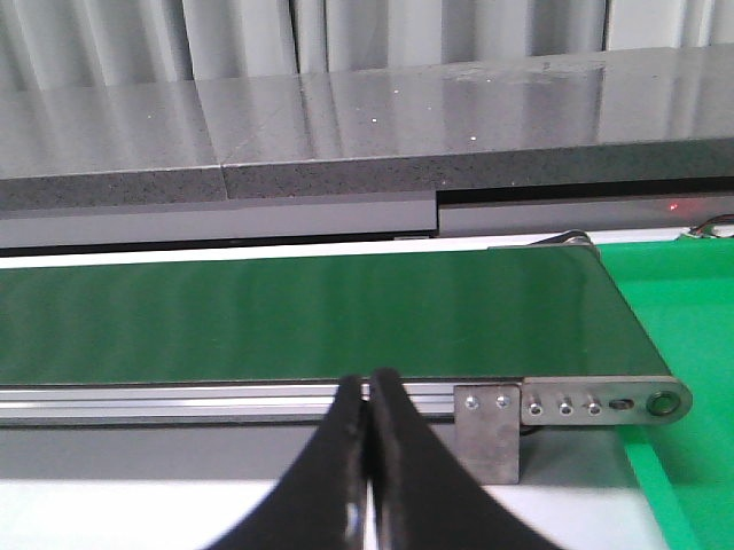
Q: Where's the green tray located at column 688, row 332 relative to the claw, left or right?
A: Confirmed: right.
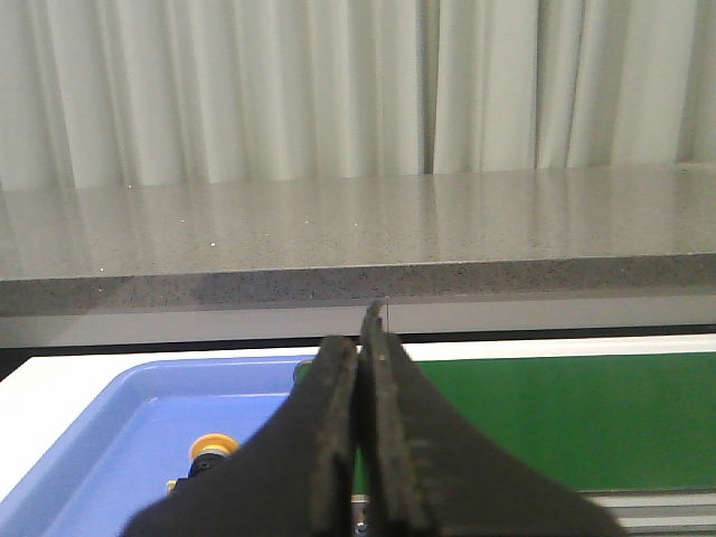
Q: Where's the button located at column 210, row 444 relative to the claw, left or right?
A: Confirmed: left.
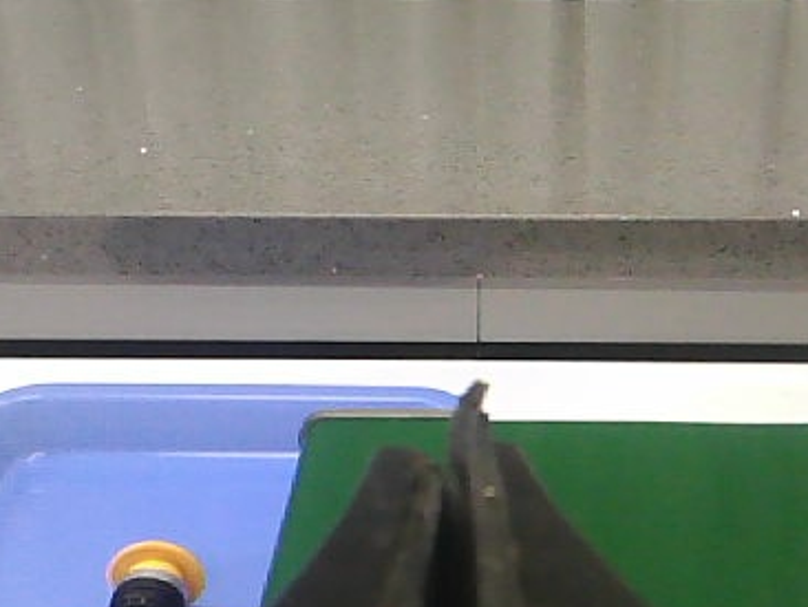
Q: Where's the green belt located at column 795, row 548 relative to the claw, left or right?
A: Confirmed: right.
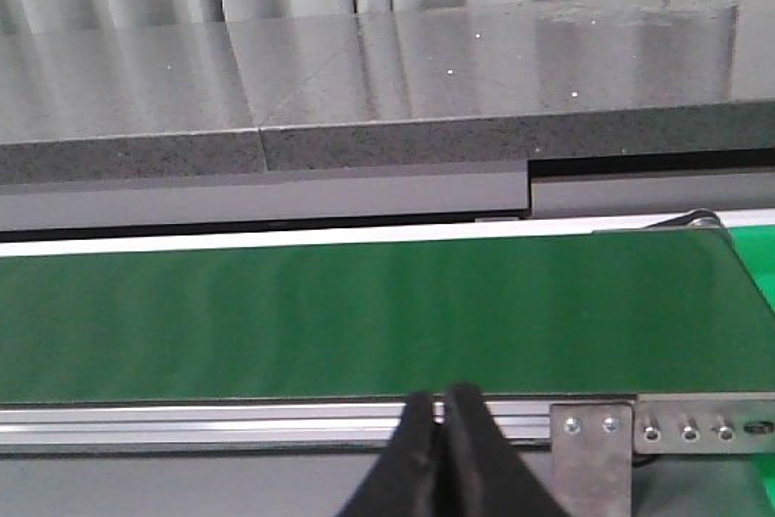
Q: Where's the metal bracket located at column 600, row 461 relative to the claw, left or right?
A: Confirmed: right.
